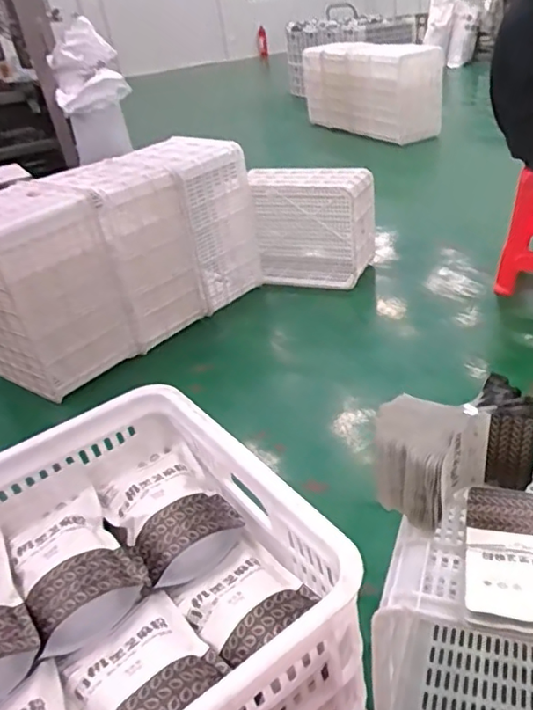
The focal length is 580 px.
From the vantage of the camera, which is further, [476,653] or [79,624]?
[476,653]

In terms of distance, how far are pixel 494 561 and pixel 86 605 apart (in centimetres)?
50.4

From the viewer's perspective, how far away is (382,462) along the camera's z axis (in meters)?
0.841

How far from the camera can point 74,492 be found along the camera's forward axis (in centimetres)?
72.9

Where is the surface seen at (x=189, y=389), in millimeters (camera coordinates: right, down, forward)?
(-239, 111, 1862)

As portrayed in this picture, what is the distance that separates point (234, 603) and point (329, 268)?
2.465m

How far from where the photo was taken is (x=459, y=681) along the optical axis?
1.018 metres

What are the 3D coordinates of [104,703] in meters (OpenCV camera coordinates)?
(-0.140, 0.303, 0.499)

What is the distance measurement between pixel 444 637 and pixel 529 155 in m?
1.843

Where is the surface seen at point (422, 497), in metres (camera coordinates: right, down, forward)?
(0.219, 0.199, 0.789)

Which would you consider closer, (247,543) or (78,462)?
(247,543)

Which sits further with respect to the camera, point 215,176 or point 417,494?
point 215,176

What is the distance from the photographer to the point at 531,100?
2.098m

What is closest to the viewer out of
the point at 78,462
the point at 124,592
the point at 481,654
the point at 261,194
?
the point at 124,592

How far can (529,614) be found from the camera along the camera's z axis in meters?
0.650

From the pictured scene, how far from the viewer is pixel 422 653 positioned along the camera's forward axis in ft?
3.476

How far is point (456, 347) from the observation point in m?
2.213

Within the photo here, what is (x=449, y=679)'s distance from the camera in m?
1.022

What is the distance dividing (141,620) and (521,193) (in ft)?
7.444

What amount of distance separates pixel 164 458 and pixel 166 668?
294 millimetres

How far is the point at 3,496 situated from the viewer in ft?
2.361

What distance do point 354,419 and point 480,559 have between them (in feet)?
3.380

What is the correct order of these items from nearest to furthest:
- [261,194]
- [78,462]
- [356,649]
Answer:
1. [356,649]
2. [78,462]
3. [261,194]
